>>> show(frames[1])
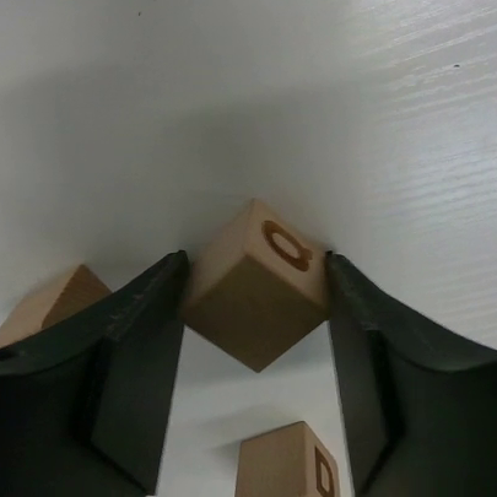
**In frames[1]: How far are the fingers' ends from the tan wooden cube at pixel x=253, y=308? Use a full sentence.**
From the end effector fingertips to the tan wooden cube at pixel x=253, y=308 it is 29 mm.

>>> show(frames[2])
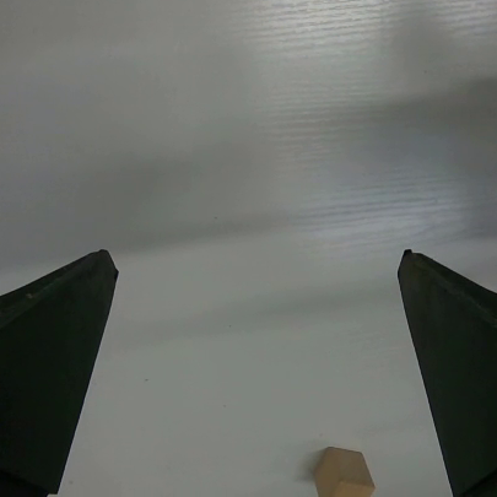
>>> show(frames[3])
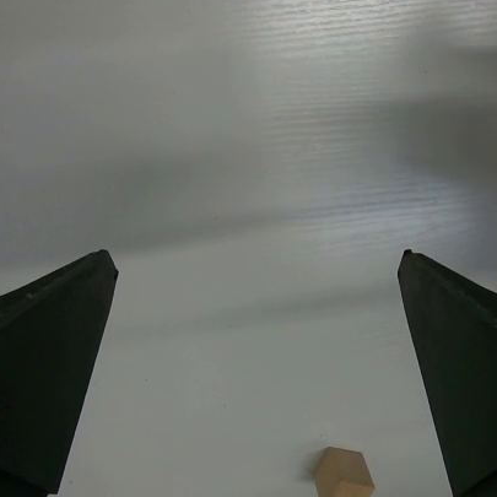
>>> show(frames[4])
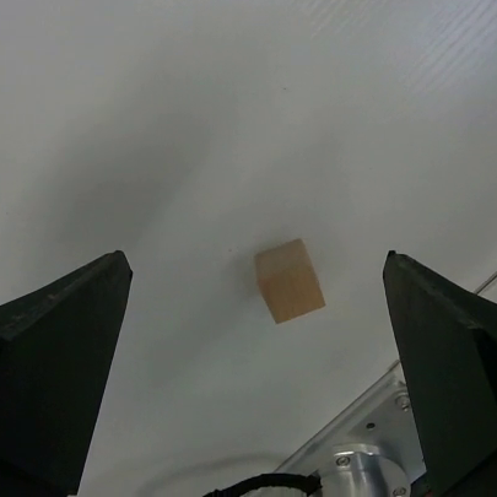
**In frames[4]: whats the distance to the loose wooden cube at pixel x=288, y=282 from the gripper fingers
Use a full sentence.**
The loose wooden cube at pixel x=288, y=282 is located 107 mm from the end effector's fingertips.

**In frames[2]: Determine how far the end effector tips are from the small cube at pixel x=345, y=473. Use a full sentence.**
From the fingertips, the distance to the small cube at pixel x=345, y=473 comes to 260 mm.

